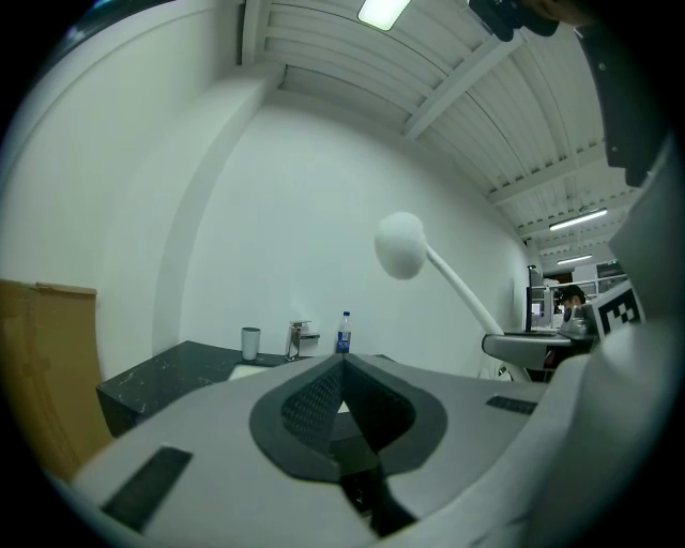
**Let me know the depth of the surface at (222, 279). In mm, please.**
About 715 mm

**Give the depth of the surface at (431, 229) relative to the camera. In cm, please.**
About 134.3 cm

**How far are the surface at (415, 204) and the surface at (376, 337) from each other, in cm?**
About 116.4 cm

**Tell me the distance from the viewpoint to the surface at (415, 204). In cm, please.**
About 131.0 cm

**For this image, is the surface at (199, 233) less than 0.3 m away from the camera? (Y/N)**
N

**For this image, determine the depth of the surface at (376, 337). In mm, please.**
About 989 mm

